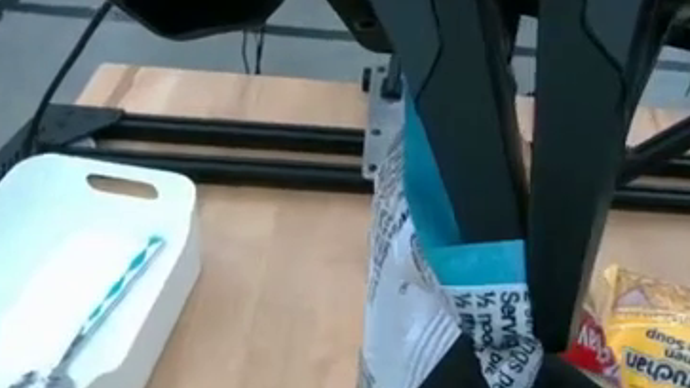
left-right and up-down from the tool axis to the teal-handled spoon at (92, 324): 26 centimeters to the left, then 16 centimeters down
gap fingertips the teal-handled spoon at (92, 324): 43 centimeters
